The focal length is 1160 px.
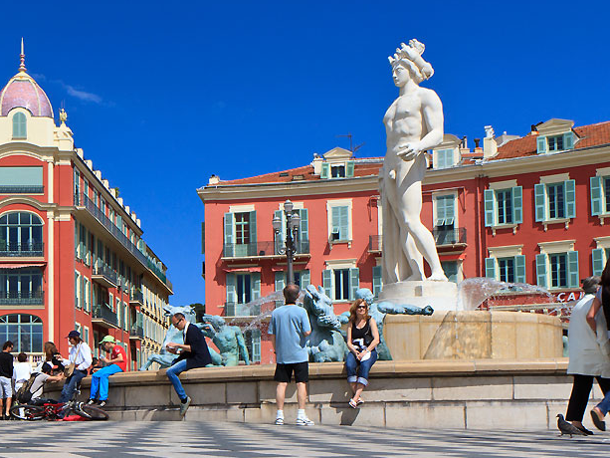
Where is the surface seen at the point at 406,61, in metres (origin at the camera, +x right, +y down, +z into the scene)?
(1.38, -2.28, 15.80)

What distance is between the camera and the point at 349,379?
12870mm

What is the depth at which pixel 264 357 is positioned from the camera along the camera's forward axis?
176 feet

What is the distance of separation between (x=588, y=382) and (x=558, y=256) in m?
41.8

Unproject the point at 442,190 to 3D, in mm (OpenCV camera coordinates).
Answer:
(6415, -1794, 54427)

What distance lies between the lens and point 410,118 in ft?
51.4

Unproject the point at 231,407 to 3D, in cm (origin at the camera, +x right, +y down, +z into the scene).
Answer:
(-90, 218, 1424)

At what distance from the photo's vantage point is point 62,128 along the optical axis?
197ft

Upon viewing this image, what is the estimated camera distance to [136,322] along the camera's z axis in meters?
79.0

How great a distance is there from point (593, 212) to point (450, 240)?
6.89 meters

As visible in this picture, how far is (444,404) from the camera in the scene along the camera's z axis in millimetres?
12808

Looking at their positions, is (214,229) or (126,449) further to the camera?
(214,229)

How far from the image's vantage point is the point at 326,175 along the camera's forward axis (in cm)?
5794

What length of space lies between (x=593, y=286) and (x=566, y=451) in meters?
2.96

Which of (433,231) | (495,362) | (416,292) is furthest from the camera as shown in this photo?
(433,231)

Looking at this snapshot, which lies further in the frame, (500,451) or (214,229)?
(214,229)

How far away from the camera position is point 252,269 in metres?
56.4

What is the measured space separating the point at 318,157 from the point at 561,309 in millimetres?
19606

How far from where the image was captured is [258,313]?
157 ft

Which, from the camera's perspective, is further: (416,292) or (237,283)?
(237,283)

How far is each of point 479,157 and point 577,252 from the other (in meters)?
7.77

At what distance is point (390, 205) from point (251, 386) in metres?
3.41

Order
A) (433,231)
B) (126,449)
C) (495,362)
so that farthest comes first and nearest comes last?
1. (433,231)
2. (495,362)
3. (126,449)
